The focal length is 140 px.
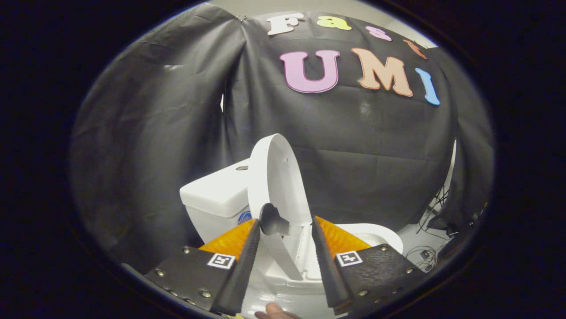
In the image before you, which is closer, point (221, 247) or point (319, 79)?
point (221, 247)

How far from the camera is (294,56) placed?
2.011ft

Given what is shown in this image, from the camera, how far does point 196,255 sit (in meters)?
0.06

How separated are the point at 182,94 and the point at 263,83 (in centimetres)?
46.6

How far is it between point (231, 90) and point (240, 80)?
85 millimetres

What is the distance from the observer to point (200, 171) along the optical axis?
500 millimetres

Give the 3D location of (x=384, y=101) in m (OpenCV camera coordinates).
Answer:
(0.511, -0.380, 0.562)

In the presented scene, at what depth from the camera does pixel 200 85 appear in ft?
1.41

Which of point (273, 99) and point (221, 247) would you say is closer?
point (221, 247)

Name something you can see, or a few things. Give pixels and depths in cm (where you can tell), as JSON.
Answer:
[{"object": "tank", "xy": [216, 195], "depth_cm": 19.9}, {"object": "toilet lid", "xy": [277, 177]}, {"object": "dark knob", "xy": [270, 219]}]

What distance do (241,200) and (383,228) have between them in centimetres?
57.3

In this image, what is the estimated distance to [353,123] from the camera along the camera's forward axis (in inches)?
25.23

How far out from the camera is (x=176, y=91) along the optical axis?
0.35 meters

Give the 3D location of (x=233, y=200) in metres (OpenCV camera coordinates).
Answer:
(-0.079, 0.060, 0.201)

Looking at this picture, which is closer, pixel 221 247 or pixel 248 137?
pixel 221 247

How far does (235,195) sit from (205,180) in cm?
10.6

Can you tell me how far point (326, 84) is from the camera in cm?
62.6

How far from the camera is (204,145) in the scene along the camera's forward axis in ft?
1.70
